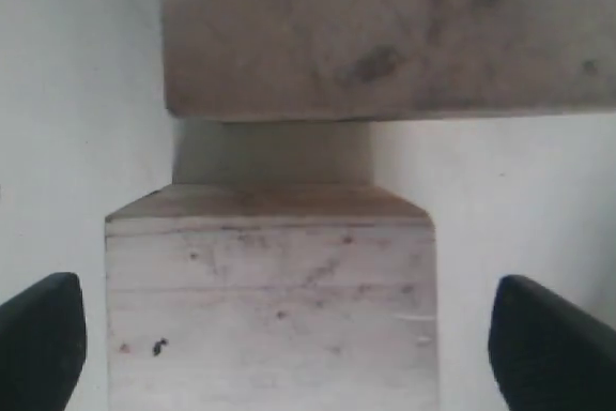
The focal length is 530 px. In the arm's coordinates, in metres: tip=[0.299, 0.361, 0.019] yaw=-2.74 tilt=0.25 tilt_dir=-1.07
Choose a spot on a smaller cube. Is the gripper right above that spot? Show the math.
Smaller cube: pixel (268, 294)
Where the gripper would land: (284, 308)
Gap right in the image ~ -0.002 m
Gap up in the image ~ 0.014 m
Image right, in the arm's axes = (cos(yaw), sin(yaw)) = (cos(-2.74), sin(-2.74)) = (-0.920, -0.391)
Image up, in the arm's axes = (-sin(yaw), cos(yaw)) = (0.391, -0.920)
Move = gap right * image right + gap up * image up = -0.002 * (-0.920, -0.391) + 0.014 * (0.391, -0.920) = (0.007, -0.012) m
Goal = tip + move = (0.299, 0.361) + (0.007, -0.012) = (0.306, 0.349) m
Length of the move = sqrt(0.007**2 + (-0.012)**2) = 0.014 m
Lined up (within 0.02 m)? 0.014 < 0.02, so yes
